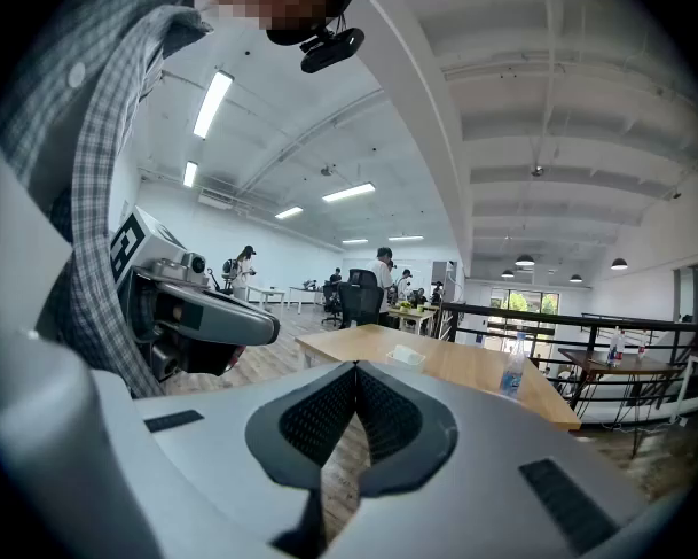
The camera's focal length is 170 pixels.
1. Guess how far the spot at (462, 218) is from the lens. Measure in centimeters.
approx. 199.7 centimeters
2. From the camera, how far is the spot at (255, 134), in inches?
approx. 90.3 inches
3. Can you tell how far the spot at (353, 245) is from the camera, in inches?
approx. 247.7 inches
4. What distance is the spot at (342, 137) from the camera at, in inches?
approx. 97.4 inches
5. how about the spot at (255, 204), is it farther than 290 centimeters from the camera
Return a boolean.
true
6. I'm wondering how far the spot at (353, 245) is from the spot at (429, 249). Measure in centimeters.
approx. 266.6 centimeters
